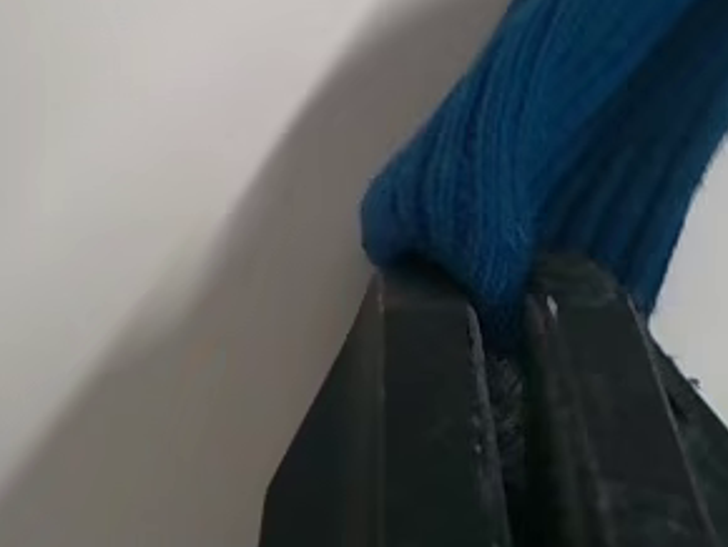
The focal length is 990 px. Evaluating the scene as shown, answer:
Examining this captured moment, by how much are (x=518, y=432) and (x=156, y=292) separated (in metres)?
0.037

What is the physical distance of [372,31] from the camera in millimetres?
114

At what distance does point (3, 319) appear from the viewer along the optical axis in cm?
8.4

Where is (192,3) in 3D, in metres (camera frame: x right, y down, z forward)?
(-0.018, -0.028, 0.101)

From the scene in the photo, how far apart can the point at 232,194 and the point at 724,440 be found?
0.051 meters

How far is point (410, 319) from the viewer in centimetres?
7.5

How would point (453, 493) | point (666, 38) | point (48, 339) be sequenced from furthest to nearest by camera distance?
point (666, 38) > point (48, 339) > point (453, 493)

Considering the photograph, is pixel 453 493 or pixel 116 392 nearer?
pixel 453 493

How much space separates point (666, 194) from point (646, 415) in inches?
1.56

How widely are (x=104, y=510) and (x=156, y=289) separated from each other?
2.0 centimetres

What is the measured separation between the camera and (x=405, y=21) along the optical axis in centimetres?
11.7

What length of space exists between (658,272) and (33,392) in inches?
2.35

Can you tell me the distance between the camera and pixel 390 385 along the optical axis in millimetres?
68

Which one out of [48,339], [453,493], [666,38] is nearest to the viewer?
[453,493]

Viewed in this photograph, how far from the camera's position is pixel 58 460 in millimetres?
84

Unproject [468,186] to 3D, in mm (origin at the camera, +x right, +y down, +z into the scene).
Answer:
(9, -8, 89)

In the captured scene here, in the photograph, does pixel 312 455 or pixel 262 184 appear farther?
pixel 262 184

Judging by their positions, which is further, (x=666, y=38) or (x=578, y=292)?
(x=666, y=38)

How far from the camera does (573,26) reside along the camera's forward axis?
10.3cm

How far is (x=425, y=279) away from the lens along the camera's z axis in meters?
0.082

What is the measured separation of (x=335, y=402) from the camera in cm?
7.3

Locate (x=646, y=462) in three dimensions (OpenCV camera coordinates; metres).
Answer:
(0.018, 0.012, 0.064)

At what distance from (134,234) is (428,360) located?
3.5 cm
